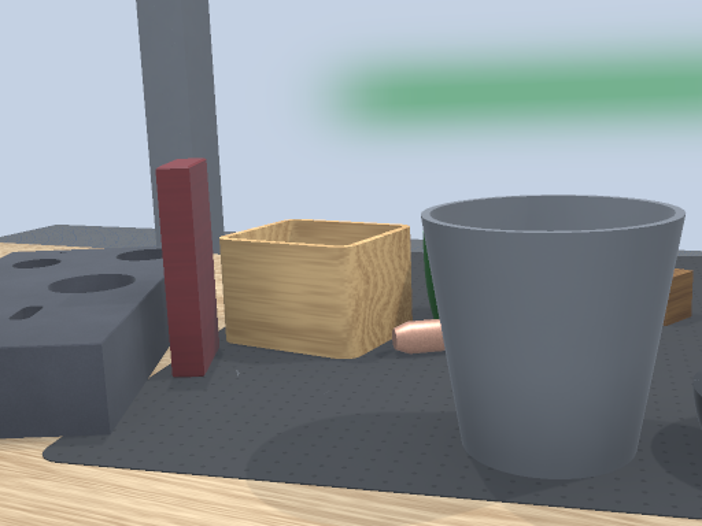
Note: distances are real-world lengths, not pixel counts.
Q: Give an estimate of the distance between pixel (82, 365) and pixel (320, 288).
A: ~0.126 m
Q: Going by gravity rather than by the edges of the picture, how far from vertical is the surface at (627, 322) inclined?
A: ~9°
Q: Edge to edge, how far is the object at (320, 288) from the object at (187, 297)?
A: ~0.009 m
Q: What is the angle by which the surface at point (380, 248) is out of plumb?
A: ~0°
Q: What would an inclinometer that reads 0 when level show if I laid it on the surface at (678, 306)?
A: ~90°
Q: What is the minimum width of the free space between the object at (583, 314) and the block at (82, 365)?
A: ~0.128 m
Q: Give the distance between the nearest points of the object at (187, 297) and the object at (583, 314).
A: ~0.120 m
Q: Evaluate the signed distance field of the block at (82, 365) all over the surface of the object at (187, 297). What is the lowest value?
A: ~0.012 m
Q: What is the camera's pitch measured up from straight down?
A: ~79°
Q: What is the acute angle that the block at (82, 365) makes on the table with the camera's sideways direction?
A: ~90°
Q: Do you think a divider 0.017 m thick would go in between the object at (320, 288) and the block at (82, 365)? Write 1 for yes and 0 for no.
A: 1
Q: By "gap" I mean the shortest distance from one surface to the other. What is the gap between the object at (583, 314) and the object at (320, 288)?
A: ~0.088 m
